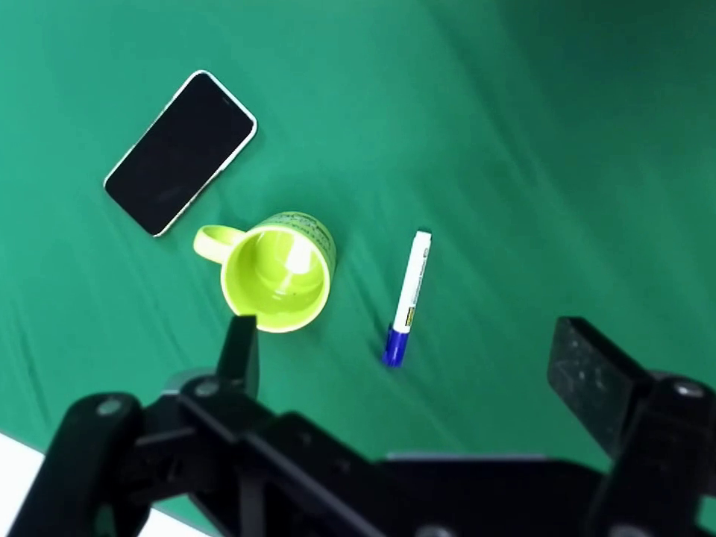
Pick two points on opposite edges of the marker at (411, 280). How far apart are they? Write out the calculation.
True size ≈ 13.3 cm
Opposite edges: (389, 366), (424, 231)
Size in pixels = √((424 - 389)² + (366 - 231)²) = 139 px
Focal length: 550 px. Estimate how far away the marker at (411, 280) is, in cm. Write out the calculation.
Depth = focal length × true size / size in pixels = 550 × 13.3 / 139 = 52.6 cm
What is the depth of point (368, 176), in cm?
49.1
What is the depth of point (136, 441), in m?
0.105
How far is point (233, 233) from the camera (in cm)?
48.8
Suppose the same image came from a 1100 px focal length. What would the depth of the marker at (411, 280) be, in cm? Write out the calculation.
Depth = focal length × true size / size in pixels = 1100 × 13.3 / 139 = 105.3 cm
